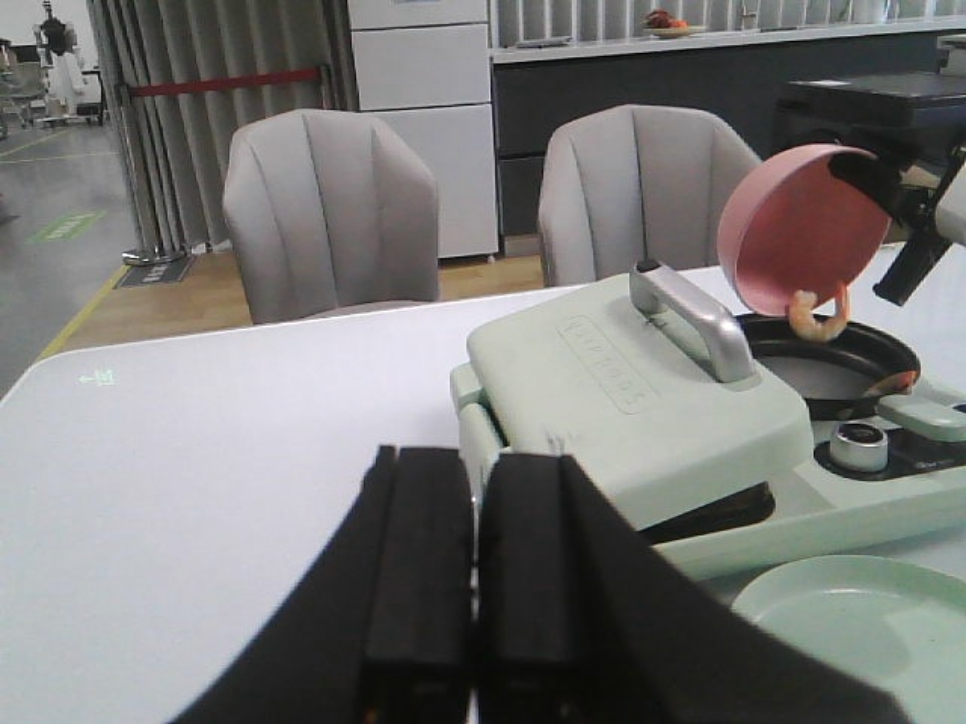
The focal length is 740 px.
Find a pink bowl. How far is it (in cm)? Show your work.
Pixel: (796, 230)
Edge pixels: (779, 153), (823, 300)
Size in pixels = √((823 − 779)² + (300 − 153)²) = 153 px
Real size ≈ 11.7 cm
Depth = focal length × real size / size in pixels = 740 × 11.7 / 153 = 56.6 cm
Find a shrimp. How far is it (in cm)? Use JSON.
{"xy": [812, 331], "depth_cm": 54.9}
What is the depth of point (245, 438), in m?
0.677
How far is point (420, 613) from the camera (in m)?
0.076
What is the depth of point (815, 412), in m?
0.527
